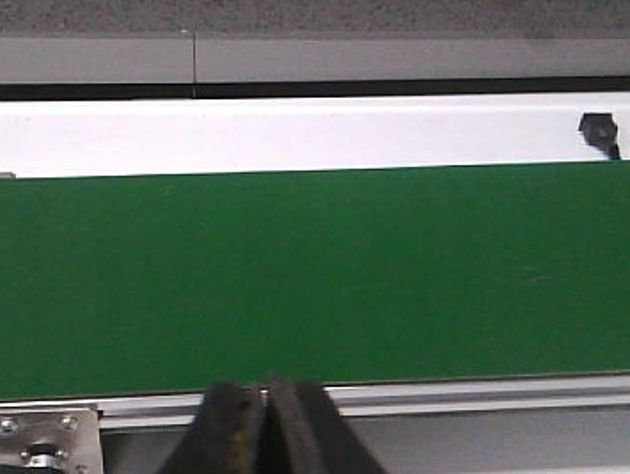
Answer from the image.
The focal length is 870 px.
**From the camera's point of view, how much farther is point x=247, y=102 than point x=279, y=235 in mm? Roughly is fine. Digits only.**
216

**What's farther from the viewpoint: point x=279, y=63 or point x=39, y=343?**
point x=279, y=63

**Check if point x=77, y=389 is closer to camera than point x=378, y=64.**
yep

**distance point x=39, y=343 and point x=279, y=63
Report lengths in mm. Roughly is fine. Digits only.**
334

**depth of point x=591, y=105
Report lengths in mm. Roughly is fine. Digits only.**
678

